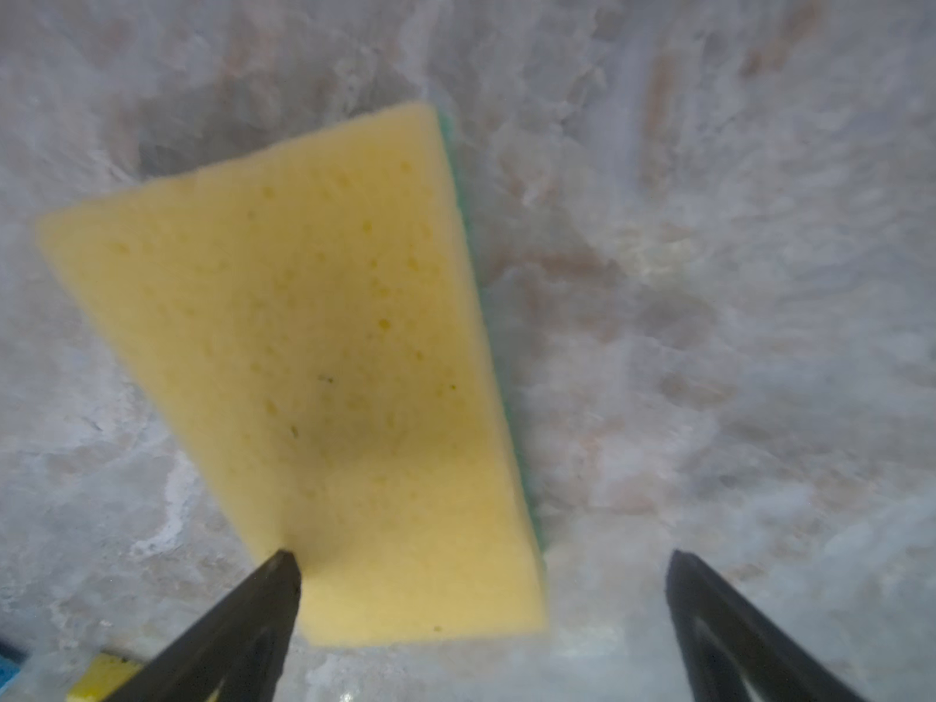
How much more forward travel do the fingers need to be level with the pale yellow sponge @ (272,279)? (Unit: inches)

0.4 in

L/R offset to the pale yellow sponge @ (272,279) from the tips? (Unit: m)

left: 0.038 m

